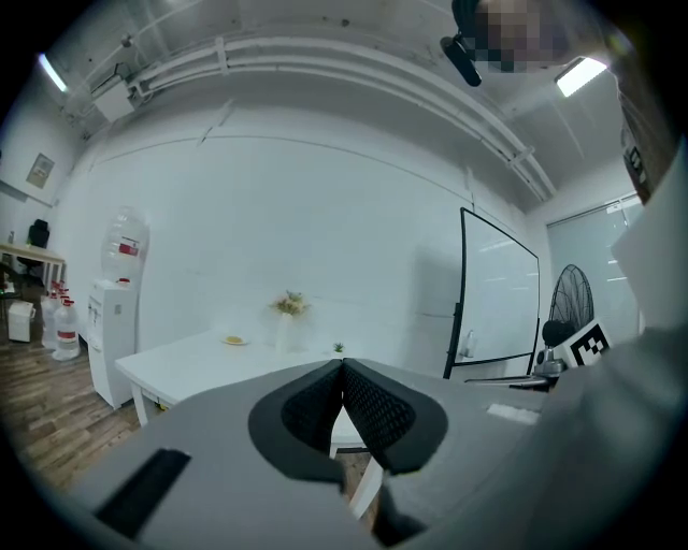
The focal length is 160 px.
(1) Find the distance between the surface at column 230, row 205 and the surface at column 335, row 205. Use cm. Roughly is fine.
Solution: 68
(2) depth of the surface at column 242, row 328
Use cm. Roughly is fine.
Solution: 82
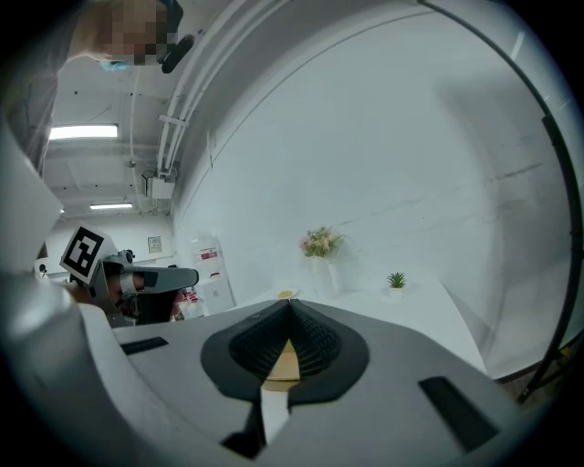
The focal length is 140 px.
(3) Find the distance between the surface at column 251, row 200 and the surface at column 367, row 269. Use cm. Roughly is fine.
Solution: 85
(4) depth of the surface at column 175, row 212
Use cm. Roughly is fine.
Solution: 341
